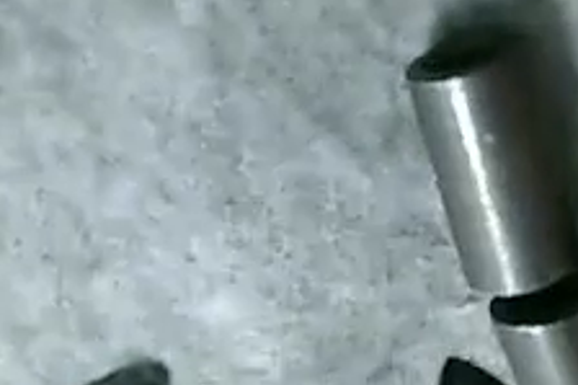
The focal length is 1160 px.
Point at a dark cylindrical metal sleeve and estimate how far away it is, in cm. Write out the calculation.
Pixel: (470, 96)
Edges: (460, 47), (528, 294)
Size in pixels = √((528 − 460)² + (294 − 47)²) = 256 px
Actual size ≈ 3.8 cm
Distance from the camera = focal length × actual size / size in pixels = 1160 × 3.8 / 256 = 17.2 cm
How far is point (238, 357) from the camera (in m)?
0.203
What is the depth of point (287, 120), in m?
0.184
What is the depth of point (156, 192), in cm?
19.2
